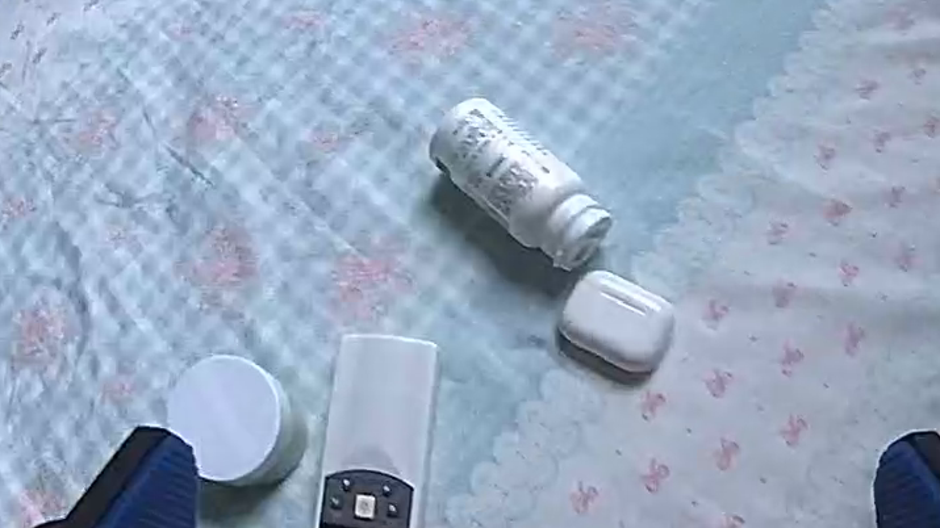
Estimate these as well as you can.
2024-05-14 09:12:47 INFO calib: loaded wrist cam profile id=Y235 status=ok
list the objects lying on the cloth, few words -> white bottle, small rounded white case, white remote, round white-lidded container
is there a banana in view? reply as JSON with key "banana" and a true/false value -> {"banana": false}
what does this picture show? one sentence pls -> Several white items, including a bottle on its side and a remote, lie on a pale blue and white patterned cloth with pink designs, with dark blue gripper tips at the lower edges.
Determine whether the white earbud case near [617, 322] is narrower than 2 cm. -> no
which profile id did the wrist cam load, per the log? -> The log shows profile id Y235.
